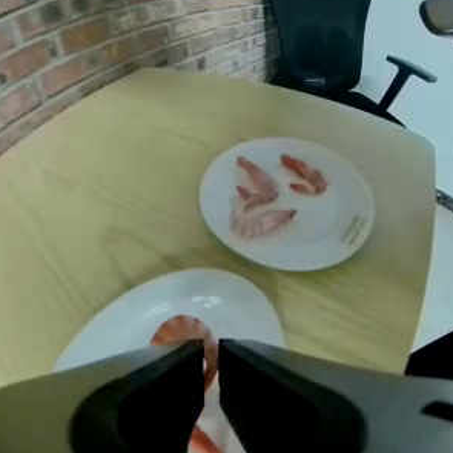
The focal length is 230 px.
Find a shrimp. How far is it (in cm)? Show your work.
Location: (263, 223)
Endpoints: (231, 224), (287, 224)
Span in pixels = 287 − 231 = 56 px
Physical span ≈ 4.7 cm
Depth = focal length × physical span / span in pixels = 230 × 4.7 / 56 = 19.3 cm
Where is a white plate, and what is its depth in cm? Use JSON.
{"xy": [329, 226], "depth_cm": 18.0}
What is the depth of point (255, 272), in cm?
16.8
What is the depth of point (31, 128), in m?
0.37
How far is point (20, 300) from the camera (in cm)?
17.2
